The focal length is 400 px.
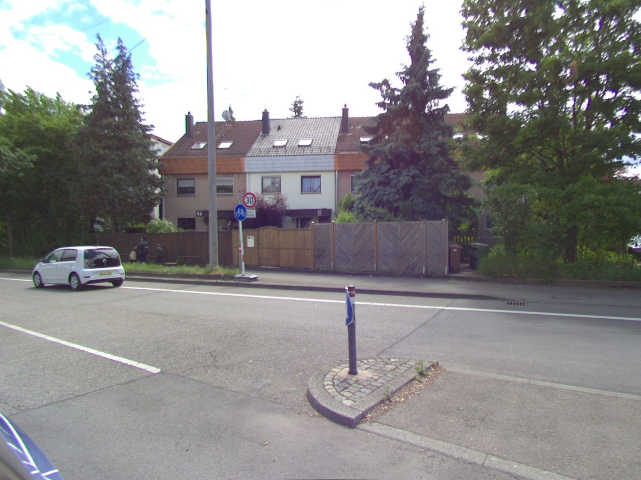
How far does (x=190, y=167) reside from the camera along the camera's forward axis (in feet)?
91.1

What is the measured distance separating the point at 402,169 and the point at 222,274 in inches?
312

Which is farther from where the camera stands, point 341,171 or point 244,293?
point 341,171

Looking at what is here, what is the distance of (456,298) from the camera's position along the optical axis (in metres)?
10.4

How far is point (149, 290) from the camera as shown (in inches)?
538

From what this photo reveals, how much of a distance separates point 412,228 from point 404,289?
10.2ft

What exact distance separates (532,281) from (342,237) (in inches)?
266

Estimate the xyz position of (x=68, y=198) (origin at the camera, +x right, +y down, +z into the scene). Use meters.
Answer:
(-16.48, -2.67, 26.83)

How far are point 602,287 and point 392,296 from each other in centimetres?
579

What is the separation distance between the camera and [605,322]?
7.00 m

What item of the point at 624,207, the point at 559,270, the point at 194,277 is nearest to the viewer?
the point at 624,207

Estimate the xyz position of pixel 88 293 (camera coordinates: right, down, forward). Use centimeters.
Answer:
(-744, 169, 1316)

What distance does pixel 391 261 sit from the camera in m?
14.3

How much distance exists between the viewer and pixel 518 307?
8.87m

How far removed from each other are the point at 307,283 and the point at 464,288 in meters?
5.06

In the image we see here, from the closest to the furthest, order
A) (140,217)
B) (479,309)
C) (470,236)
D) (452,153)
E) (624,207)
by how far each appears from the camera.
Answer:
1. (479,309)
2. (624,207)
3. (452,153)
4. (470,236)
5. (140,217)

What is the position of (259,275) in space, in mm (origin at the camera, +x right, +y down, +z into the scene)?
(-2435, 1385, 16134)

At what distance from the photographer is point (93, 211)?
95.3ft

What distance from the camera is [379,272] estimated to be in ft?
47.8

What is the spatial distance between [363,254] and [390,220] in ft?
5.22

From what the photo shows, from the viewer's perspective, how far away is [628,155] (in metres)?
9.91

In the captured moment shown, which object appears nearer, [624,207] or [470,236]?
[624,207]
